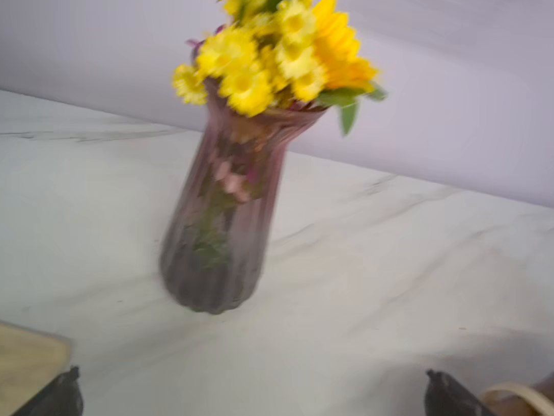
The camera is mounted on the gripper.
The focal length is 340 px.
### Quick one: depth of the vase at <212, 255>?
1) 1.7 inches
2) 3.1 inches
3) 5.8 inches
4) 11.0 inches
4

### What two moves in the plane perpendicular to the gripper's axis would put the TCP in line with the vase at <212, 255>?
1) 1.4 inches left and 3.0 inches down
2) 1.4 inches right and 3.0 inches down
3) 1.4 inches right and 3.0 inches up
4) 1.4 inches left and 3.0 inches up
1

